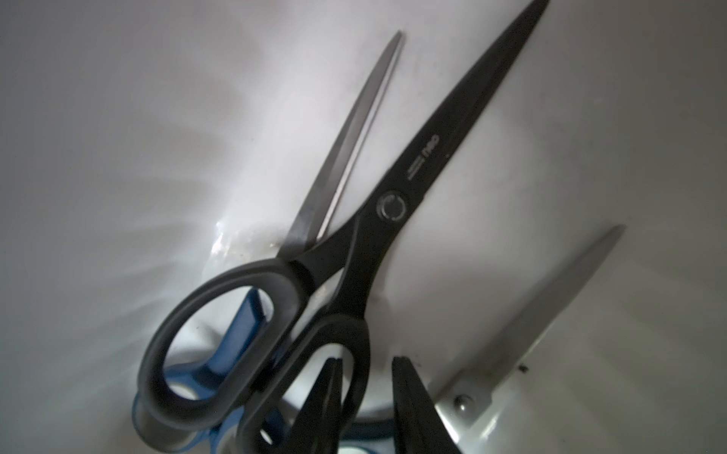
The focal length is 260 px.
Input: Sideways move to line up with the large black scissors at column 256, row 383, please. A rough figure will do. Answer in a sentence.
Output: Centering the tool tip on the large black scissors at column 256, row 383 calls for a sideways translation of 4 cm to the left.
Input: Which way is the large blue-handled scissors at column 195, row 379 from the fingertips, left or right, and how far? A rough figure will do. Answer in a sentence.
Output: I need to move sideways to line up with the large blue-handled scissors at column 195, row 379, and the move is 6 cm to the left.
